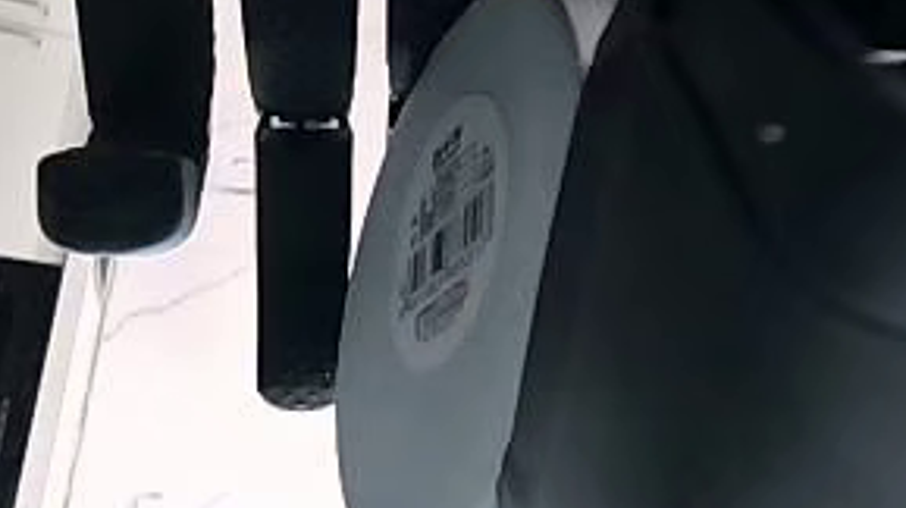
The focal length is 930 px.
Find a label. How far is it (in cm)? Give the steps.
Location: (446, 252)
Edges: (426, 367), (471, 95)
Size in pixels = sqrt((471 - 426)**2 + (367 - 95)**2) = 276 px
Physical size ~ 2.9 cm
Distance from the camera = focal length * physical size / size in pixels = 930 * 2.9 / 276 = 9.8 cm
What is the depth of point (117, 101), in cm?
13.5
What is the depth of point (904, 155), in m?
0.042
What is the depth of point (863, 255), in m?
0.044
